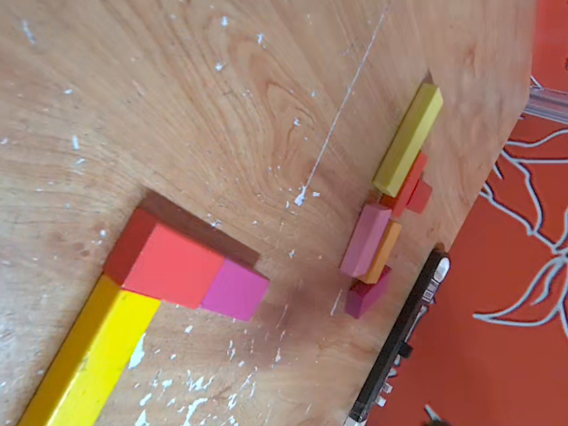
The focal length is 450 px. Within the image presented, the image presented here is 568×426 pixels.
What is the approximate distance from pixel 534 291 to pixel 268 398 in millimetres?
571

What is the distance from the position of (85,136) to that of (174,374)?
0.163m

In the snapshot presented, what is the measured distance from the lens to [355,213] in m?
0.396

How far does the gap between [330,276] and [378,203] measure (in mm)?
75

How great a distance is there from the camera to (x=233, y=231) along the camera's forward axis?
0.843ft

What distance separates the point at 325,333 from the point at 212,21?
33.8cm

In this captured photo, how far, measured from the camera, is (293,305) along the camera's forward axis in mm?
369

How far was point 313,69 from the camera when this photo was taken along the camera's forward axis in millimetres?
257

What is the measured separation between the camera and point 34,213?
14.6cm

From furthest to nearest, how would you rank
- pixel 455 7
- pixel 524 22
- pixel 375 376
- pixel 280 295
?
pixel 375 376, pixel 524 22, pixel 455 7, pixel 280 295

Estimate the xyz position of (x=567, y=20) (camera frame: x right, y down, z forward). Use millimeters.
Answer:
(361, -240, 670)

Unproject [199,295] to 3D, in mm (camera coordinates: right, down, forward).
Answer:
(-44, 38, 226)

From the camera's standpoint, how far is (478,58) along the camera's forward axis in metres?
0.498

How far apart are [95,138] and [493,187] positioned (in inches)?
32.55

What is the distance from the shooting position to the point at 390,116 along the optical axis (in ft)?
1.236

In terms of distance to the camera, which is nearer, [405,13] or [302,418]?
[405,13]

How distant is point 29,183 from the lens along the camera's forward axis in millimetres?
139

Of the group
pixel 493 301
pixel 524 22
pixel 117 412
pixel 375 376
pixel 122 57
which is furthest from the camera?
pixel 493 301

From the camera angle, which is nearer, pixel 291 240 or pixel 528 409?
pixel 291 240

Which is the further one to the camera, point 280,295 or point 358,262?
point 358,262

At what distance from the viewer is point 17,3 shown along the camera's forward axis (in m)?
0.114

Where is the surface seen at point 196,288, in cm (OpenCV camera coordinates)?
(-4.4, 3.4, 22.0)

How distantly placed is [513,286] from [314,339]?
19.92 inches
